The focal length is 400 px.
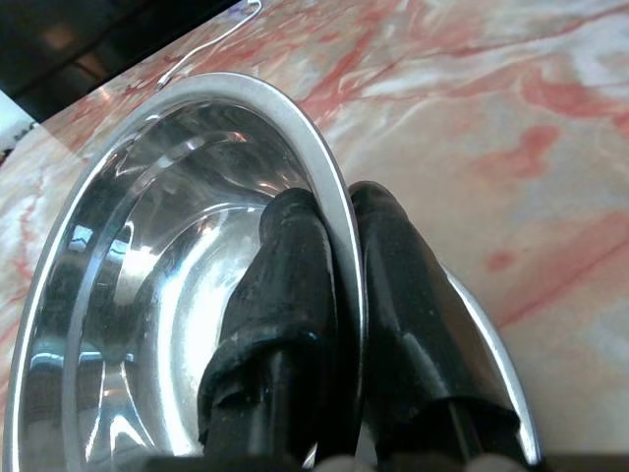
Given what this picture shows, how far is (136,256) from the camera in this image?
17.2cm

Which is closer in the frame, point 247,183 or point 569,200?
point 247,183

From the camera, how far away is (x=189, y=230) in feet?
0.551

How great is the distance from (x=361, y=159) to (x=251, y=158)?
14.0 cm

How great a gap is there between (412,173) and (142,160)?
5.87 inches

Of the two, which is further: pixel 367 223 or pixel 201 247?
pixel 201 247

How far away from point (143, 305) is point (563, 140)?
21.8 cm

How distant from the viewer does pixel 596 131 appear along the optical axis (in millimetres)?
198

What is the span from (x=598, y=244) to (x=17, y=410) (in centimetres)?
23.2

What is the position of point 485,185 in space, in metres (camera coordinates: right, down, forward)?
(0.090, -0.023, 0.206)

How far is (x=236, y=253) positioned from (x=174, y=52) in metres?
0.621

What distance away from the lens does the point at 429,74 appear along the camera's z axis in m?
0.294

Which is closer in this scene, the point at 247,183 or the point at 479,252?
the point at 247,183

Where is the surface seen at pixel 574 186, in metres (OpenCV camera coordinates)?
(0.122, -0.020, 0.183)

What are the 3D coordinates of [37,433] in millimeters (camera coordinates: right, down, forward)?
(-99, 74, 145)

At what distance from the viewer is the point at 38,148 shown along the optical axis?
650 mm

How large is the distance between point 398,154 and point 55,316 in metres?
0.200

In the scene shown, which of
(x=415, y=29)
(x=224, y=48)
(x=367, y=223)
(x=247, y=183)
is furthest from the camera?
(x=224, y=48)

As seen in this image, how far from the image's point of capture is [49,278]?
0.160 metres

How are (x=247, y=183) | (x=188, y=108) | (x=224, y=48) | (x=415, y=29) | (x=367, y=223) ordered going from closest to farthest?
1. (x=367, y=223)
2. (x=188, y=108)
3. (x=247, y=183)
4. (x=415, y=29)
5. (x=224, y=48)

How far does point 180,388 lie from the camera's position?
0.157 metres

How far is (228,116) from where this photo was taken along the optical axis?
122 millimetres

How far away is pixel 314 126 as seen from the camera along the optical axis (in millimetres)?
84
